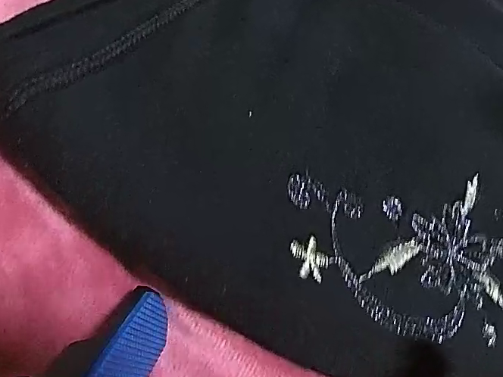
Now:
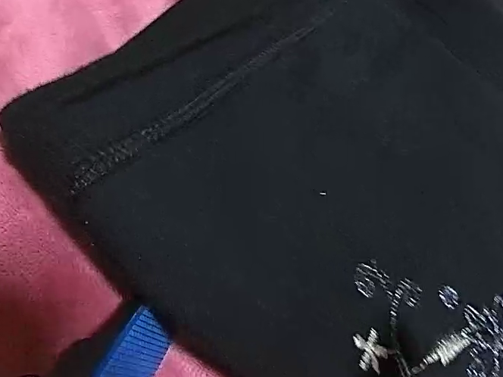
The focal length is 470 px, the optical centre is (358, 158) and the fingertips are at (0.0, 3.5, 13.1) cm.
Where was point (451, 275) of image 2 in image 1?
[393, 187]
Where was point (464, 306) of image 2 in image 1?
[411, 216]
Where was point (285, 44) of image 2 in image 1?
out of view
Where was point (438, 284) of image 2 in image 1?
[381, 195]
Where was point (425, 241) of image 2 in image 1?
[364, 157]
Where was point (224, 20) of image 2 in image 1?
out of view
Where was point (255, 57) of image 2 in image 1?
out of view
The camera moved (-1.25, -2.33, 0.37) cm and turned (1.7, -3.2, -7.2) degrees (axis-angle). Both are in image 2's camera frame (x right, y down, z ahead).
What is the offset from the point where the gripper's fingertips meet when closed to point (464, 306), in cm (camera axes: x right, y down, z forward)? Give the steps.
In image 1: (411, 216)
Lens distortion: too large to triangulate
Estimated depth: about 14.5 cm
Right of the camera: about 3.4 cm
Down from the camera: about 4.8 cm
From the fingertips = (right, down, depth) - fingertips = (3.4, 4.8, 14.5) - (0.0, 3.5, 13.1) = (3.4, 1.3, 1.4) cm
Is that point where the fingertips would close? maybe
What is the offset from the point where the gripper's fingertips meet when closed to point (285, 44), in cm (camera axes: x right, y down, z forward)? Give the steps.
In image 1: out of view, so can't triangulate
Estimated depth: about 15.0 cm
Right of the camera: about -2.4 cm
Down from the camera: about -3.8 cm
From the fingertips = (right, down, depth) - fingertips = (-2.4, -3.8, 15.0) - (0.0, 3.5, 13.1) = (-2.4, -7.3, 1.9) cm
Is that point where the fingertips would close? no
